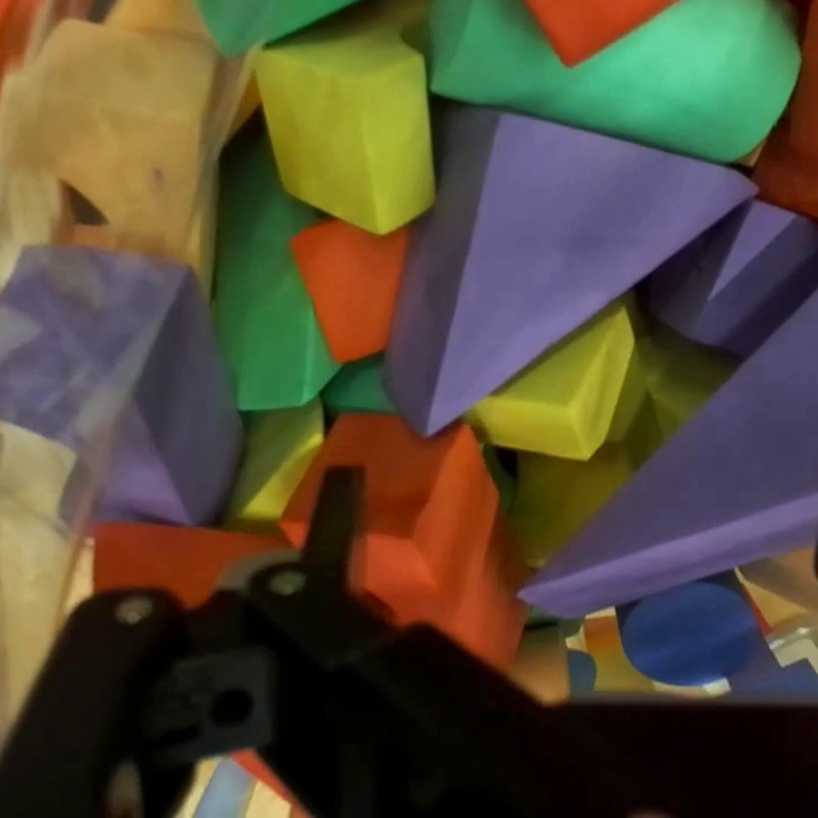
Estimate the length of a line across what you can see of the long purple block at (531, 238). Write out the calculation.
Actual span ≈ 5.6 cm
Edge pixels: (443, 123), (590, 316)
Apparent span = √((590 - 443)² + (316 - 123)²) = 243 px
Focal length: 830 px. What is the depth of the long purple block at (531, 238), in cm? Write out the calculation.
Depth = focal length × actual span / apparent span = 830 × 5.6 / 243 = 19.1 cm
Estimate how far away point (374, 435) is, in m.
0.208
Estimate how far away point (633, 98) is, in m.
0.175
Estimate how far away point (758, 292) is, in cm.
20.8
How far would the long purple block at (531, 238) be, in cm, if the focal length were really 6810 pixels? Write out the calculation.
Depth = focal length × actual span / apparent span = 6810 × 5.6 / 243 = 156.9 cm
